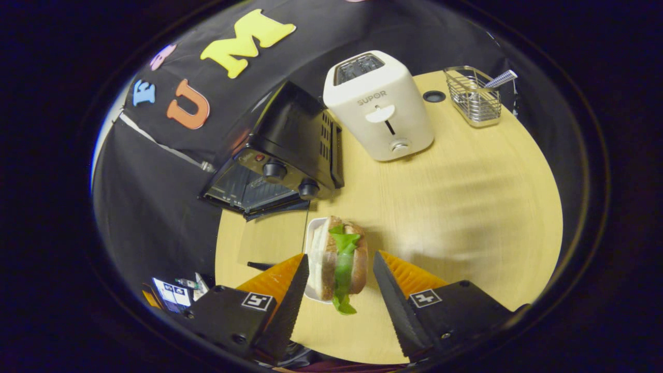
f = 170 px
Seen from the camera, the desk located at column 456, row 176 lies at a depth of 0.20 m.
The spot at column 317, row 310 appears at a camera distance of 0.23 m.
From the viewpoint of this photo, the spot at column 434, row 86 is 0.29 m away.
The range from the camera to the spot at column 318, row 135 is 0.30 m.
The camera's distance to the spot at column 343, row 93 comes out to 0.17 m.
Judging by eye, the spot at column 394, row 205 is 0.24 m from the camera.
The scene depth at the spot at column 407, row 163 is 0.26 m.
